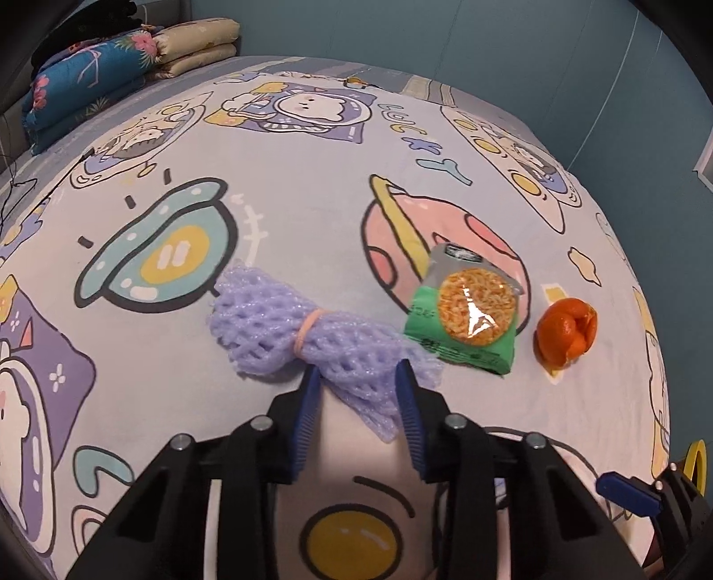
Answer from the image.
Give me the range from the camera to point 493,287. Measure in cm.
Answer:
14.4 cm or so.
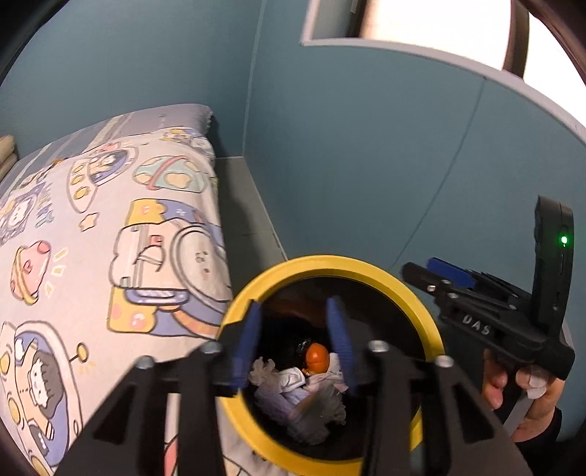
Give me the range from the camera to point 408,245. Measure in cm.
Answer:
37.4 cm or so.
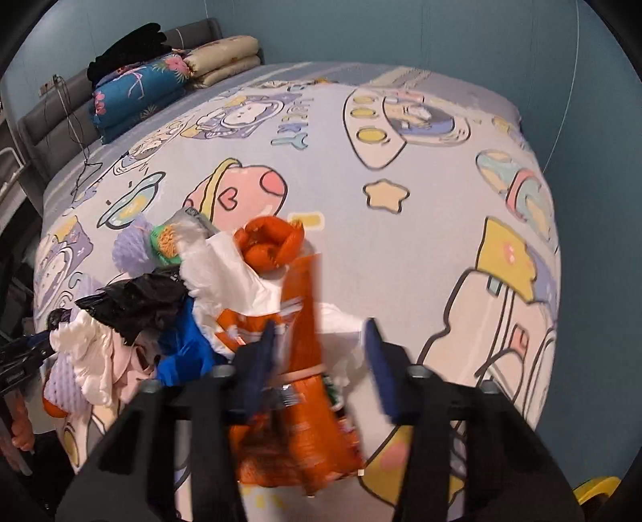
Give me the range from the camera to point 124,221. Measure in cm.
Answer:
30.5 cm or so.
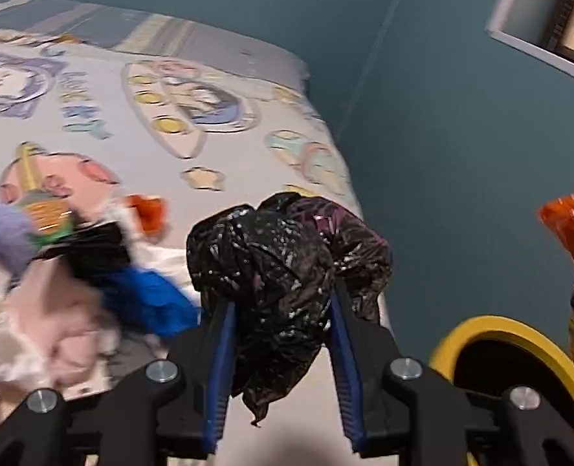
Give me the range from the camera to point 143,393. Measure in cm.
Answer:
7.0 cm or so.
